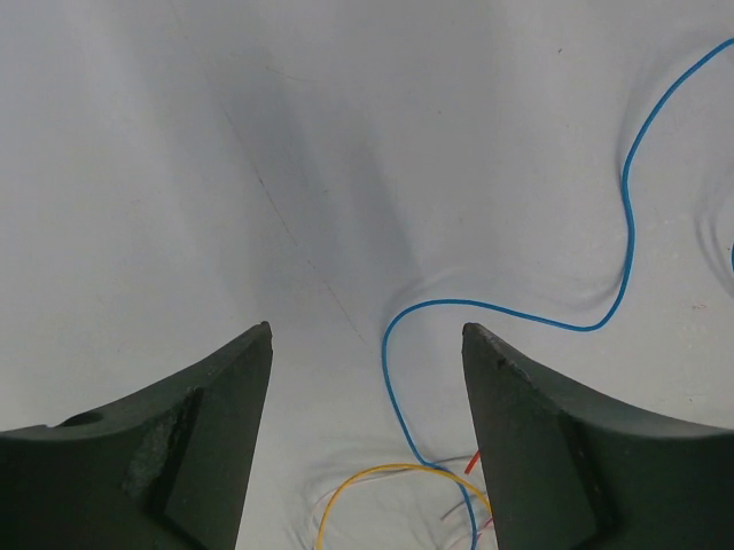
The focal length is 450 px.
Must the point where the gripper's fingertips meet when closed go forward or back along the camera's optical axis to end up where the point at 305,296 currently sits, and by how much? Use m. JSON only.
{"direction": "forward", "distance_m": 0.055}

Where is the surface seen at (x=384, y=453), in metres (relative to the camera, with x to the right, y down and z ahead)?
(0.007, 0.085, 0.219)

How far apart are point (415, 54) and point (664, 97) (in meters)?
0.09

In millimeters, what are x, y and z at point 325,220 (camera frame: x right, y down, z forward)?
(-20, -25, 194)

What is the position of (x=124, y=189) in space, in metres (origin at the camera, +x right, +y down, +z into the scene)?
(-0.114, -0.041, 0.206)

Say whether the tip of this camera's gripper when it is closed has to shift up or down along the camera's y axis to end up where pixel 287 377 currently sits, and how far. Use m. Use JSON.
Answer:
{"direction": "down", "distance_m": 0.030}

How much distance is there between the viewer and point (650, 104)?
16.3cm

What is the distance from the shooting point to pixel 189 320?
0.716ft

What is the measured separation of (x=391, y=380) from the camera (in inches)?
8.20

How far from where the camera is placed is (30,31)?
0.20 meters

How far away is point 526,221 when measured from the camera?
18.1 centimetres

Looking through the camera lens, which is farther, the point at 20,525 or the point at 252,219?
the point at 252,219

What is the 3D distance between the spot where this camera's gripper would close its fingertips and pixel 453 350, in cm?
6.5

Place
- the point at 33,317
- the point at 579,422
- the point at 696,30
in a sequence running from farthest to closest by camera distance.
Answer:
the point at 33,317 → the point at 696,30 → the point at 579,422

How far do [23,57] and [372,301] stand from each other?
7.48 inches

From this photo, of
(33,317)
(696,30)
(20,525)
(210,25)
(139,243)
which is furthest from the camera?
(33,317)

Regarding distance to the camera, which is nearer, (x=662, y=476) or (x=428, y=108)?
(x=662, y=476)

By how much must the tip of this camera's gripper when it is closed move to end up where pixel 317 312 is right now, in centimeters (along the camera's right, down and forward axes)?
(-2.3, -0.2, 5.7)

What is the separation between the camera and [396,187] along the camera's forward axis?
0.19m

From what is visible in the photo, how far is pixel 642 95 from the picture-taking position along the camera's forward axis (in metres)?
0.16

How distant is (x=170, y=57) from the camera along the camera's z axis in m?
0.19

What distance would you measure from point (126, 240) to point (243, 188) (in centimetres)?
6.6

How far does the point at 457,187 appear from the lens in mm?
182

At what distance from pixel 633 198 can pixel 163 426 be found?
177 mm

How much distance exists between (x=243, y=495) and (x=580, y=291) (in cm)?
14.7

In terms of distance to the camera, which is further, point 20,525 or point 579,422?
point 579,422

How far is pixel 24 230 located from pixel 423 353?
0.675ft
